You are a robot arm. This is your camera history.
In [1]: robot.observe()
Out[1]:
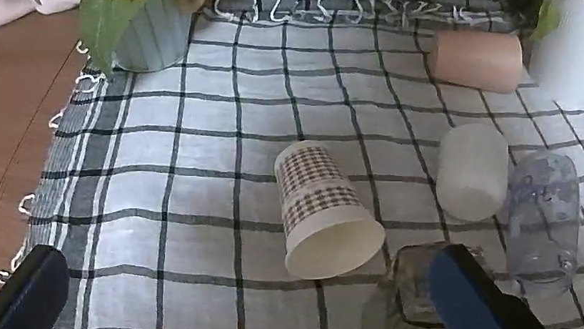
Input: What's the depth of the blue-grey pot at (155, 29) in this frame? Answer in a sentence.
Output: The distance from the camera to the blue-grey pot at (155, 29) is 46.2 centimetres.
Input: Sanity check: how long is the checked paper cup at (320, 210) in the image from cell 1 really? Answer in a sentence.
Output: Measured along its longest side, the checked paper cup at (320, 210) in the image from cell 1 is about 10.2 centimetres.
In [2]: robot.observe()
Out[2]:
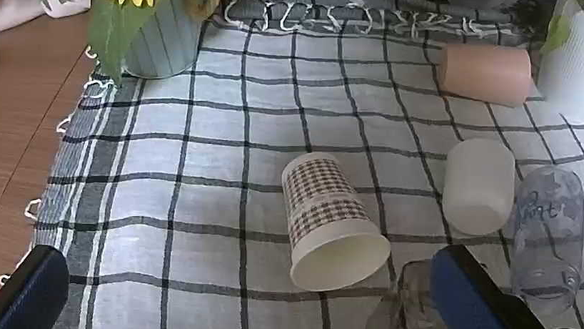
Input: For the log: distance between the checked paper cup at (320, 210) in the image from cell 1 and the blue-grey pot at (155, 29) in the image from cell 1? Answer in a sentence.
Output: A string stretched from the checked paper cup at (320, 210) in the image from cell 1 to the blue-grey pot at (155, 29) in the image from cell 1 would measure 27.8 centimetres.
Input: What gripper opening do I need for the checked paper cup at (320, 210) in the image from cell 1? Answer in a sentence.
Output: In reality, the checked paper cup at (320, 210) in the image from cell 1 is 6.0 centimetres wide.
